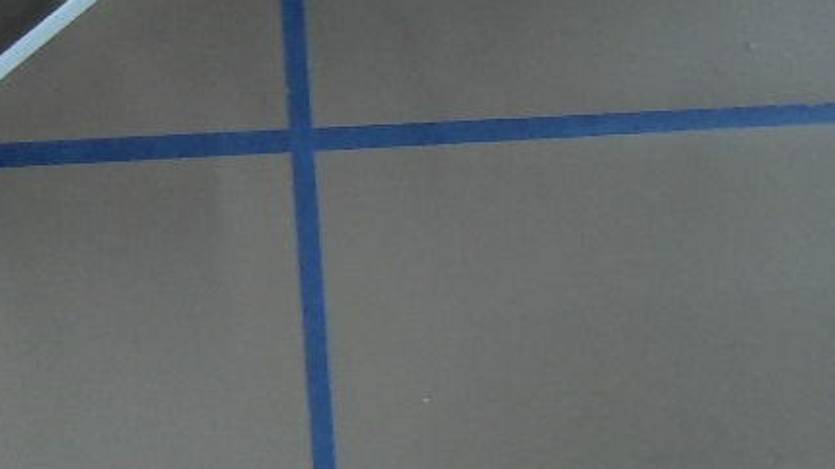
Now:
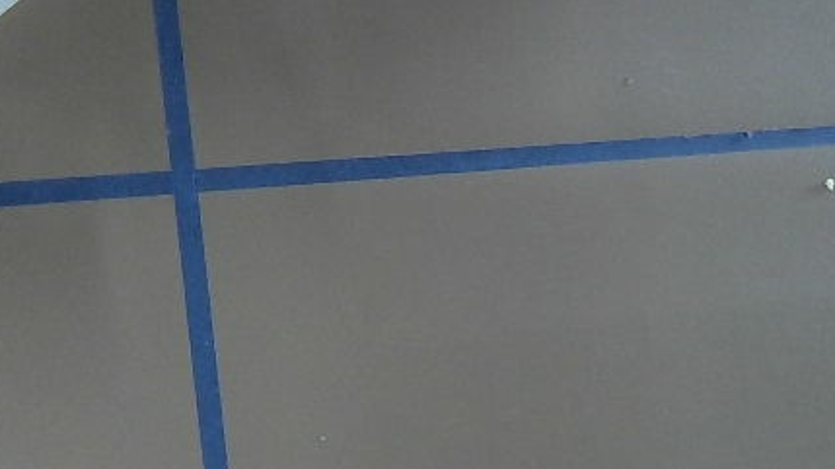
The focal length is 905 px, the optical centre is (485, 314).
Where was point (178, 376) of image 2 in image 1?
[290, 331]
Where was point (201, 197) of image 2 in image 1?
[317, 155]
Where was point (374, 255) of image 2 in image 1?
[484, 218]
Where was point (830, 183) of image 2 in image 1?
out of view
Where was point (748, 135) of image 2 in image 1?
out of view
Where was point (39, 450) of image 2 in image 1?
[159, 397]
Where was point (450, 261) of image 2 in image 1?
[559, 227]
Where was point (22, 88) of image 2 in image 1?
[150, 44]
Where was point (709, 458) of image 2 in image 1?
[814, 436]
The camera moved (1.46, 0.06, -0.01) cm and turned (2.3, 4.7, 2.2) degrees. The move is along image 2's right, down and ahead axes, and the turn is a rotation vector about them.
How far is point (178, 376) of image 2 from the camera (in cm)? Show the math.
In image 1: (290, 331)
Lens distortion: small
With the camera's turn undone = (290, 331) rotated by (-2.3, -4.7, -2.2) degrees = (212, 377)
Parallax in x = 212 - 178 = 34 px
Pixels from centre = 212 - 485 = -273 px
Depth = (focal length × move right - pixels from centre × move ahead) / parallax = (905 × 1.46 - (-273) × (-0.01)) / 34 = (1321.3 - 2.73) / 34 = 1318.57 / 34 = 38.8 cm
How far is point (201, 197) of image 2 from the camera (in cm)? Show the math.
In image 1: (317, 155)
Lens distortion: small
With the camera's turn undone = (317, 155) rotated by (-2.3, -4.7, -2.2) degrees = (235, 198)
Parallax in x = 235 - 201 = 34 px
Pixels from centre = 235 - 485 = -250 px
Depth = (focal length × move right - pixels from centre × move ahead) / parallax = (905 × 1.46 - (-250) × (-0.01)) / 34 = (1321.3 - 2.5) / 34 = 1318.8 / 34 = 38.8 cm
